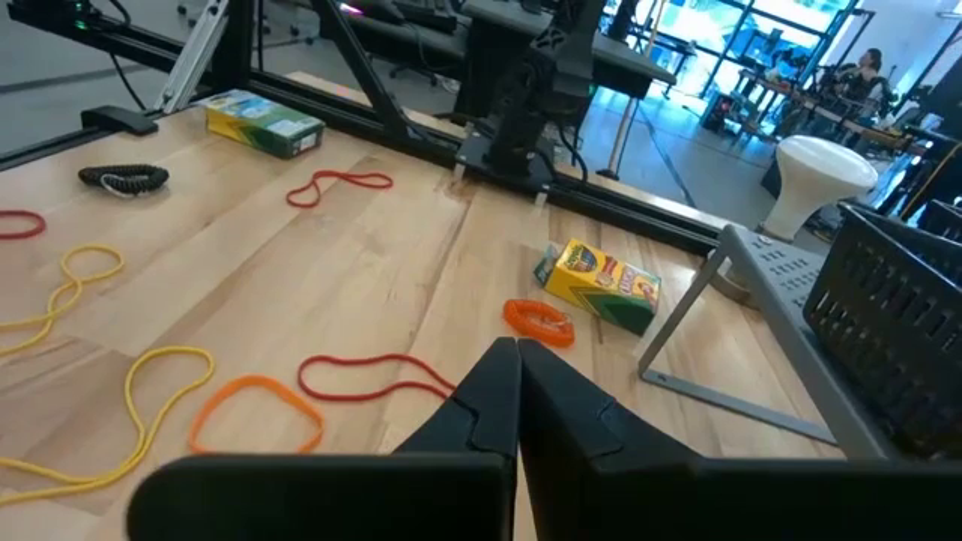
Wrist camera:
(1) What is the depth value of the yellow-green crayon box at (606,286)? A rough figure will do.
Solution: 17 in.
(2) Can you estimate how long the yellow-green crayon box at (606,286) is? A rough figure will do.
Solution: 4 in.
